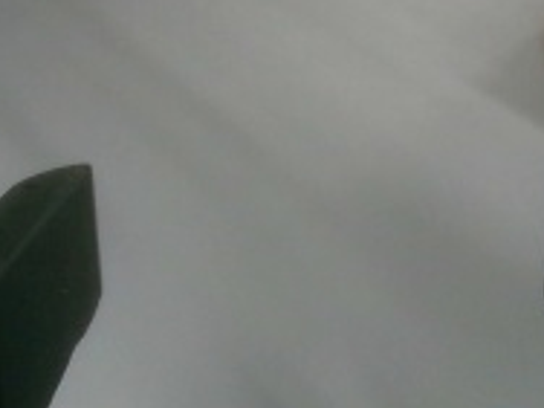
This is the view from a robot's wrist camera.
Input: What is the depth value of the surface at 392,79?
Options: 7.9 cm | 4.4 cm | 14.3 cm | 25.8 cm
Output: 25.8 cm
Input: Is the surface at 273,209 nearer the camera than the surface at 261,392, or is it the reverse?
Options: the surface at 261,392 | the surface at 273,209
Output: the surface at 261,392
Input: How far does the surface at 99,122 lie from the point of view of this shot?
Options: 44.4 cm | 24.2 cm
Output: 24.2 cm
